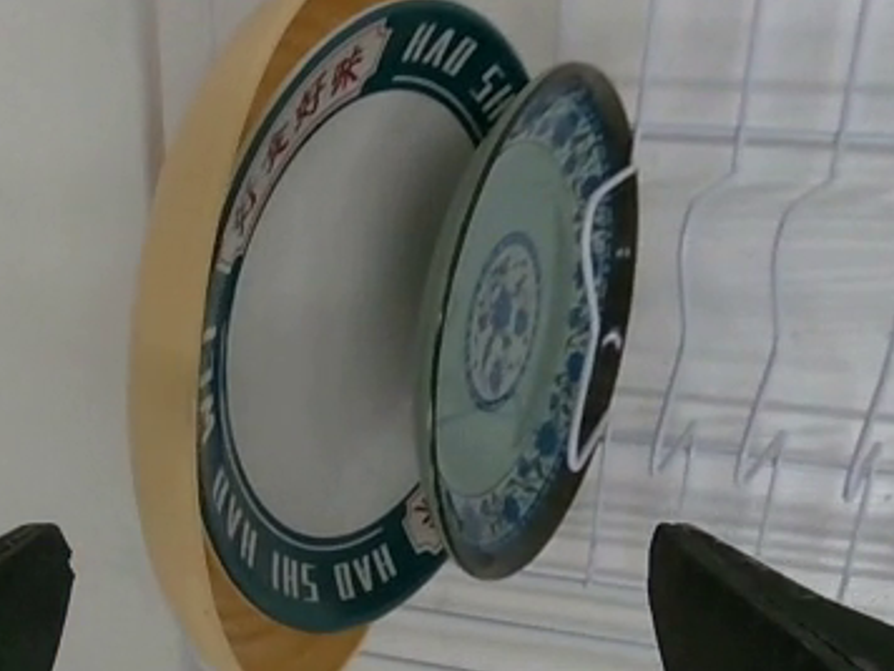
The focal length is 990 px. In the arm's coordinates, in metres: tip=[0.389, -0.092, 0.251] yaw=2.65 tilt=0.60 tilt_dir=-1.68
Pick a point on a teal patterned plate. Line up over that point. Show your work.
Teal patterned plate: at (528, 285)
Spot straight below the gripper: (493, 331)
Offset right in the picture ≈ 0.006 m
Offset up in the picture ≈ 0.009 m
Picture right, in the arm's axes = (cos(yaw), sin(yaw)) = (cos(2.65), sin(2.65)) = (-0.882, 0.472)
Picture up, in the arm's axes = (-sin(yaw), cos(yaw)) = (-0.472, -0.882)
Move = offset right × picture right + offset up × picture up = 0.006 × (-0.882, 0.472) + 0.009 × (-0.472, -0.882) = (-0.010, -0.005) m
Target = tip + move = (0.389, -0.092) + (-0.010, -0.005) = (0.379, -0.097) m
Length of the move = √((-0.010)² + (-0.005)²) = 0.011 m
Lined up before the move (within 0.02 m)? 0.011 < 0.02, so yes
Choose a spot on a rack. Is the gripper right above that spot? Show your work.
Rack: at (887, 41)
Spot straight below the gripper: (493, 331)
Offset right in the picture ≈ 0.110 m
Offset up in the picture ≈ 0.080 m
Picture right, in the arm's axes = (cos(yaw), sin(yaw)) = (cos(2.65), sin(2.65)) = (-0.882, 0.472)
Picture up, in the arm's axes = (-sin(yaw), cos(yaw)) = (-0.472, -0.882)
Move = offset right × picture right + offset up × picture up = 0.110 × (-0.882, 0.472) + 0.080 × (-0.472, -0.882) = (-0.135, -0.019) m
Target = tip + move = (0.389, -0.092) + (-0.135, -0.019) = (0.254, -0.111) m
Length of the move = √((-0.135)² + (-0.019)²) = 0.136 m
Lined up (within 0.02 m)? 0.136 ≥ 0.02, so no
